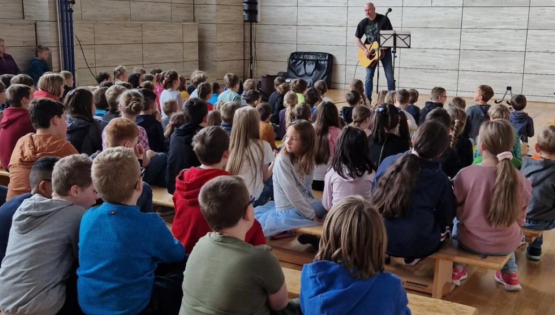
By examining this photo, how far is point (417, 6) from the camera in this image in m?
11.6

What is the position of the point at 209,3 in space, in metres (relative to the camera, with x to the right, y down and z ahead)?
(-1.47, -3.30, 12.76)

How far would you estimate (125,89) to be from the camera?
5.28 metres

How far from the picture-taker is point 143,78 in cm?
697

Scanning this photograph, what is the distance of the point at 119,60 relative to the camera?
10.9 meters

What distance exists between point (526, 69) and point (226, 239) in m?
10.2

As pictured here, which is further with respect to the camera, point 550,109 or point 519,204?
point 550,109

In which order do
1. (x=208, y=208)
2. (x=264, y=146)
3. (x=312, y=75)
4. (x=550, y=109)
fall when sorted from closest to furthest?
(x=208, y=208) → (x=264, y=146) → (x=550, y=109) → (x=312, y=75)

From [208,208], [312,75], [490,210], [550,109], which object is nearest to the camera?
[208,208]

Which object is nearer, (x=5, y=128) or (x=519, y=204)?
(x=519, y=204)

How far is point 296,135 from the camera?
3.41 m

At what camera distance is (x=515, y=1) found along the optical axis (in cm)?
1069

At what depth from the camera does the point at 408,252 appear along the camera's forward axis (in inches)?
120

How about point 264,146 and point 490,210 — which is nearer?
point 490,210

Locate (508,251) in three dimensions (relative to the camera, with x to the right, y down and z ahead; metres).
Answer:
(1.23, 0.50, 3.12)

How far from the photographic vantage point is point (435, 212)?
305cm

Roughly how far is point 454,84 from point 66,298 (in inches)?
405

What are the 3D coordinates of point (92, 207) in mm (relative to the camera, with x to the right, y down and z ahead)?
(-693, 188, 2244)

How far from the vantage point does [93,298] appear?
2208mm

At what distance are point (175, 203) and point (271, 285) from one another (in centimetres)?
107

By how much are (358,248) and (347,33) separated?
36.4 ft

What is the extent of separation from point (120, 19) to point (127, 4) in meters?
0.34

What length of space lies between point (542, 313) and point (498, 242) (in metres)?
0.46
